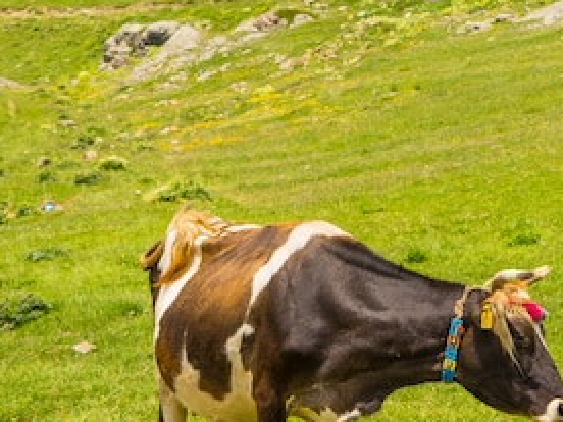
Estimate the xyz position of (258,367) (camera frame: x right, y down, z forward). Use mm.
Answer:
(-225, 1522, 11081)

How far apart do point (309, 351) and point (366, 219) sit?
2409 centimetres

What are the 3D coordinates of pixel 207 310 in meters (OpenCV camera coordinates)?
(-0.77, 1.03, 11.84)

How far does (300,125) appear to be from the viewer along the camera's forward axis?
5563cm

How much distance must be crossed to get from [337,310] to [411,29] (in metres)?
67.7

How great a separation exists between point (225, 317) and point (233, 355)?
1.36 ft

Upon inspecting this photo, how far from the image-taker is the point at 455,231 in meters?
31.7

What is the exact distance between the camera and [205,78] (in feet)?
248

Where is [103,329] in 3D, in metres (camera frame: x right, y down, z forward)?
(-3.88, 2.58, 25.07)

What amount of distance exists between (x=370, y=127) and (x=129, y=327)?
28.9m

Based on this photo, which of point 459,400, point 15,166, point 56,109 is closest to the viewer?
point 459,400

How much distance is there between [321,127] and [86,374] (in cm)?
3352

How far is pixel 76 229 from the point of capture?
3765 centimetres

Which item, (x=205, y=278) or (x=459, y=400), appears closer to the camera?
(x=205, y=278)

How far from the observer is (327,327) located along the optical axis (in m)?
10.9

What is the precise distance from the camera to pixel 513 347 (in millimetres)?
10467

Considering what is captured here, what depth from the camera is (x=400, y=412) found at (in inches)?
693

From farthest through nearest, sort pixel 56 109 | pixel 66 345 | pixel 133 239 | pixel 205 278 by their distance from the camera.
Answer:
1. pixel 56 109
2. pixel 133 239
3. pixel 66 345
4. pixel 205 278

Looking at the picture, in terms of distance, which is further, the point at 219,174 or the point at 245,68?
the point at 245,68

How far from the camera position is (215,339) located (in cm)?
1162

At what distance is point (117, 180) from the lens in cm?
4613

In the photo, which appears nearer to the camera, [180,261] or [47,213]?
[180,261]

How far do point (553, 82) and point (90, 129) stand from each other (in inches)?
970
